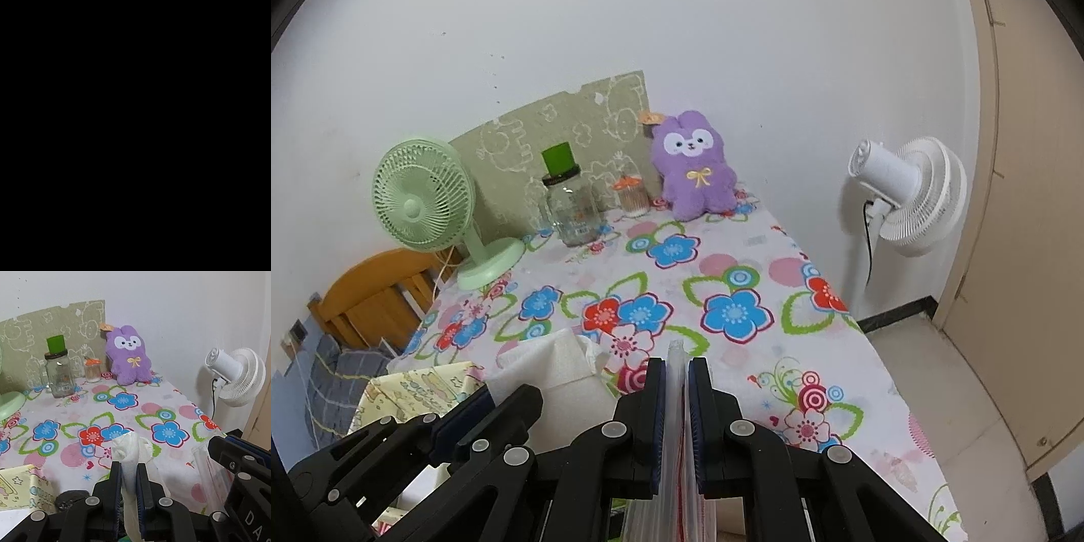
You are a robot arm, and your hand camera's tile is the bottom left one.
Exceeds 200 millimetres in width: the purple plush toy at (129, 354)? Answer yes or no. No
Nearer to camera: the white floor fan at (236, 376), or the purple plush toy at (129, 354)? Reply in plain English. Weighing the white floor fan at (236, 376) against the purple plush toy at (129, 354) for camera distance, the nearer is the purple plush toy.
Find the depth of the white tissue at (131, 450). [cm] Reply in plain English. The range from the camera to the white tissue at (131, 450) is 12 centimetres.
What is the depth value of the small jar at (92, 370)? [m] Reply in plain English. From the lens, the small jar at (92, 370) is about 0.57 metres away.
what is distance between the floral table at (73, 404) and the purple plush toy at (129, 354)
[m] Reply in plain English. Between the floral table at (73, 404) and the purple plush toy at (129, 354), the distance is 0.24 metres.
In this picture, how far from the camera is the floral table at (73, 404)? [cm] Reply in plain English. Along the camera's viewing axis, the floral table at (73, 404) is 48 centimetres out.
